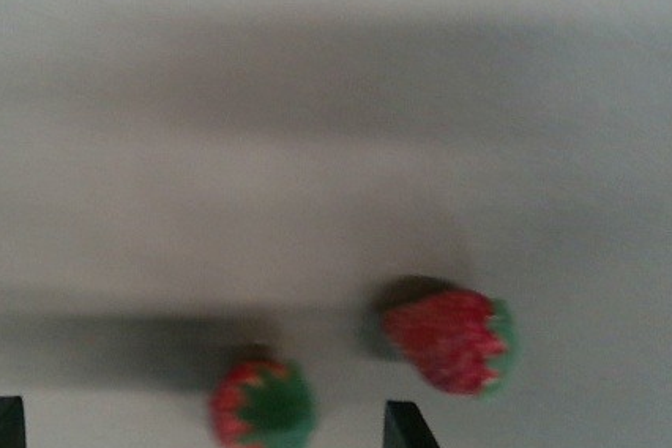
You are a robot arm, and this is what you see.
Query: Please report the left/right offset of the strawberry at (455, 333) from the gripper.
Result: Right 2.6 in
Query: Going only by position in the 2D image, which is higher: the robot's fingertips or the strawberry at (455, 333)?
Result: The strawberry at (455, 333)
